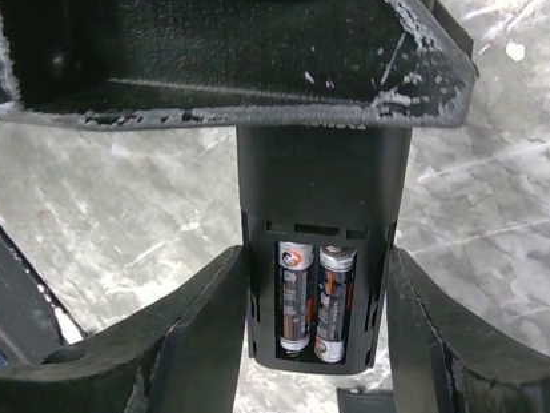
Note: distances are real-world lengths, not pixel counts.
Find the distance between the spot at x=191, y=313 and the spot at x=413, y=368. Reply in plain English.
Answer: Roughly 42 mm in a straight line.
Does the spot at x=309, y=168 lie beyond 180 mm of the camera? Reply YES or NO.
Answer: NO
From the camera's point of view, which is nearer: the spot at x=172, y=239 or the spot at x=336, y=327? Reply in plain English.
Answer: the spot at x=336, y=327
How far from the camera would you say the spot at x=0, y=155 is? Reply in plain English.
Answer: The depth is 299 mm.
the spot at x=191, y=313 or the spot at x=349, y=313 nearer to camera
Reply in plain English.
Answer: The closer one is the spot at x=191, y=313.
